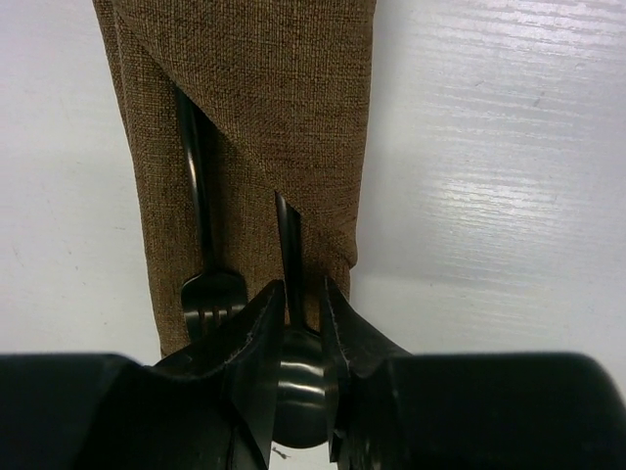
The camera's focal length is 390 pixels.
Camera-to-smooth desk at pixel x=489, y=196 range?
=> 14.6 cm
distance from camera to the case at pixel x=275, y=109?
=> 11.6 cm
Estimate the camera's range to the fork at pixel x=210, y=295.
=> 15.9 cm
